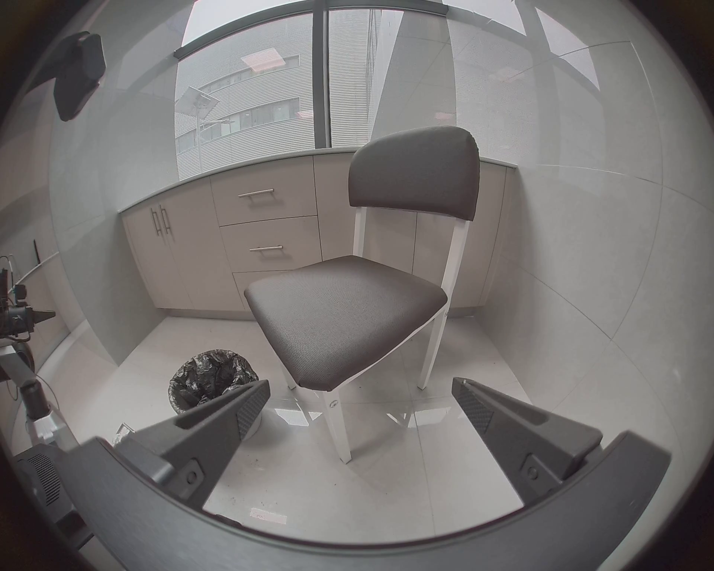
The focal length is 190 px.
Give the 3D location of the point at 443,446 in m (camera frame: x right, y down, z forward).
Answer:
(0.266, 0.494, 0.457)

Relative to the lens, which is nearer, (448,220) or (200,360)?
(200,360)

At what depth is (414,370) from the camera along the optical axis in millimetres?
732

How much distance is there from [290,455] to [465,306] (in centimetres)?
96.2

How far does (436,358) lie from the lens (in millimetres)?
773

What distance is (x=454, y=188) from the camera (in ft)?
1.102

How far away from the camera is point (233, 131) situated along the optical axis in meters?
0.872

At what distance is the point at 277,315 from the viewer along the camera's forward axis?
0.330 metres

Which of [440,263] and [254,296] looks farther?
[440,263]

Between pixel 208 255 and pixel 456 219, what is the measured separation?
0.999 meters

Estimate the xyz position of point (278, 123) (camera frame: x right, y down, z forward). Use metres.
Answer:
(-0.470, -0.958, 0.875)

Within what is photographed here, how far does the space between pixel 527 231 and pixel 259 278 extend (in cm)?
114.4

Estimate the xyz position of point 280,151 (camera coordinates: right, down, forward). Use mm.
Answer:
(-465, -814, 964)

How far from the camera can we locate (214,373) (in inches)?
18.81

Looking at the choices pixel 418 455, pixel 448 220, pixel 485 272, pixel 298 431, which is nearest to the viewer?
pixel 418 455

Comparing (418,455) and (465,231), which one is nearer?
(465,231)

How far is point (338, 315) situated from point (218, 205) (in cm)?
74.8

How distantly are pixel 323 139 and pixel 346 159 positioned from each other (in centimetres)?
49.5

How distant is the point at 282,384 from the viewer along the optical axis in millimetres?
678

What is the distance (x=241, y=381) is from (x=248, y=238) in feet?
1.867

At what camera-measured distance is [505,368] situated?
2.198 feet

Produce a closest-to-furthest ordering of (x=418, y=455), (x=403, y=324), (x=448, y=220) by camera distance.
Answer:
(x=403, y=324) < (x=418, y=455) < (x=448, y=220)

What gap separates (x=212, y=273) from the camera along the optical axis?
81.3cm
